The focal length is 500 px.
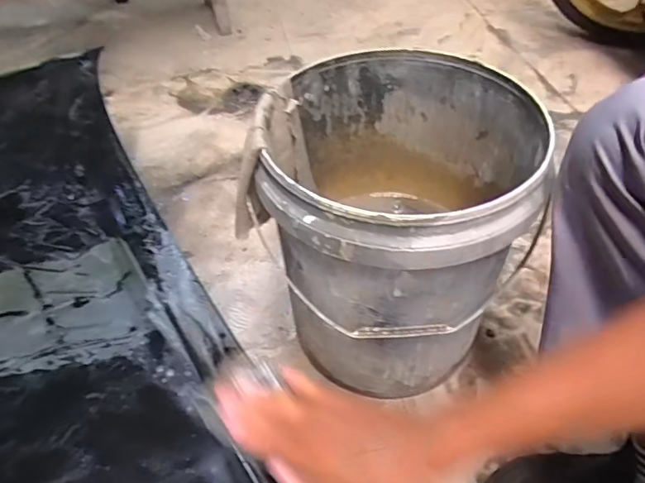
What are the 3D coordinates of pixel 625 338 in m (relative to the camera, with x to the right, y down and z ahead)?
(0.199, 0.064, 0.330)

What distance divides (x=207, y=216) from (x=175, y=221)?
59 millimetres

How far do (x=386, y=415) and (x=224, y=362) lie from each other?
15.2 cm

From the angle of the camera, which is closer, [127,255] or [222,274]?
[127,255]

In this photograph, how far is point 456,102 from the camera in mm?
644

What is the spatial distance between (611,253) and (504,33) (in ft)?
4.122

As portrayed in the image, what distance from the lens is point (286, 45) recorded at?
4.820 feet

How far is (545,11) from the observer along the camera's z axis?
1.561 metres

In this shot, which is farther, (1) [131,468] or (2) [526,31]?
(2) [526,31]

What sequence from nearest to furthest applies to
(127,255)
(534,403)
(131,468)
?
(534,403), (131,468), (127,255)

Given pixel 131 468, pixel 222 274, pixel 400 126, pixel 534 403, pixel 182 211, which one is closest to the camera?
pixel 534 403

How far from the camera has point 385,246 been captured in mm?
438

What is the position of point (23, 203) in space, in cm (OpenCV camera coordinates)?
(-35.5, -4.5, 59.7)

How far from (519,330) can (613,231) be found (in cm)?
38.5

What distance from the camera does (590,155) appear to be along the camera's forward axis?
40.2cm

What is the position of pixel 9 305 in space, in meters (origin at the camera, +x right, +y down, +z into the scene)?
(-0.305, 0.062, 0.490)

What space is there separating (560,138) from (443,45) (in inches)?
21.32

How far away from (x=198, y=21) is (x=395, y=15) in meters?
0.617

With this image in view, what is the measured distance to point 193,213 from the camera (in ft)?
3.203

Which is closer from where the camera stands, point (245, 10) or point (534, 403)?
point (534, 403)

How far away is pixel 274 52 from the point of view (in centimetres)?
143.8

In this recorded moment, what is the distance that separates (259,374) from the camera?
1.414 feet

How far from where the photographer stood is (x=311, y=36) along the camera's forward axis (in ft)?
4.955
